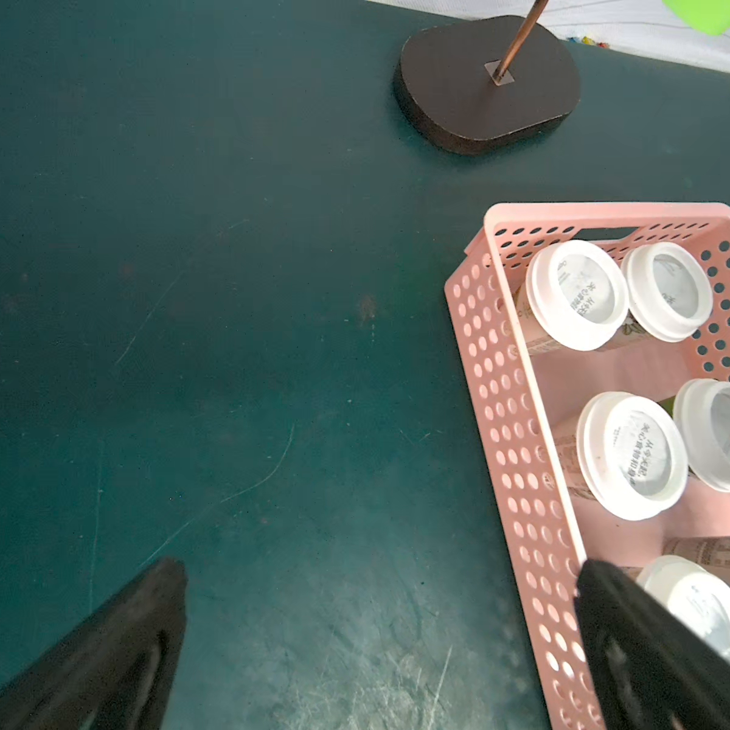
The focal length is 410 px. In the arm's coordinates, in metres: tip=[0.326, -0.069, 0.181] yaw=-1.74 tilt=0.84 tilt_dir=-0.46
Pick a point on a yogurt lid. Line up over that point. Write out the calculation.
Yogurt lid: pixel (671, 297)
Where the gripper would land: (298, 534)
Gap right in the picture ≈ 0.253 m
Gap up in the picture ≈ 0.148 m
Picture right, in the arm's axes = (cos(yaw), sin(yaw)) = (cos(-1.74), sin(-1.74)) = (-0.168, -0.986)
Picture up, in the arm's axes = (-sin(yaw), cos(yaw)) = (0.986, -0.168)
Move = gap right · picture right + gap up · picture up = 0.253 · (-0.168, -0.986) + 0.148 · (0.986, -0.168) = (0.103, -0.274) m
Target = tip + move = (0.326, -0.069) + (0.103, -0.274) = (0.429, -0.343) m
Length of the move = √(0.103² + (-0.274)²) = 0.293 m
Lined up before the move (within 0.02 m)? 0.293 ≥ 0.02, so no
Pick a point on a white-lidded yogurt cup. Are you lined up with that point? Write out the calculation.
White-lidded yogurt cup: pixel (573, 292)
Where the gripper would land: (298, 534)
Gap right in the picture ≈ 0.168 m
Gap up in the picture ≈ 0.141 m
Picture right, in the arm's axes = (cos(yaw), sin(yaw)) = (cos(-1.74), sin(-1.74)) = (-0.168, -0.986)
Picture up, in the arm's axes = (-sin(yaw), cos(yaw)) = (0.986, -0.168)
Move = gap right · picture right + gap up · picture up = 0.168 · (-0.168, -0.986) + 0.141 · (0.986, -0.168) = (0.111, -0.189) m
Target = tip + move = (0.326, -0.069) + (0.111, -0.189) = (0.437, -0.258) m
Length of the move = √(0.111² + (-0.189)²) = 0.219 m
Lined up (within 0.02 m)? 0.219 ≥ 0.02, so no
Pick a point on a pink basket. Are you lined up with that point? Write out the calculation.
Pink basket: pixel (525, 393)
Where the gripper would land: (298, 534)
Gap right in the picture ≈ 0.122 m
Gap up in the picture ≈ 0.074 m
Picture right, in the arm's axes = (cos(yaw), sin(yaw)) = (cos(-1.74), sin(-1.74)) = (-0.168, -0.986)
Picture up, in the arm's axes = (-sin(yaw), cos(yaw)) = (0.986, -0.168)
Move = gap right · picture right + gap up · picture up = 0.122 · (-0.168, -0.986) + 0.074 · (0.986, -0.168) = (0.052, -0.133) m
Target = tip + move = (0.326, -0.069) + (0.052, -0.133) = (0.378, -0.202) m
Length of the move = √(0.052² + (-0.133)²) = 0.143 m
Lined up (within 0.02 m)? 0.143 ≥ 0.02, so no
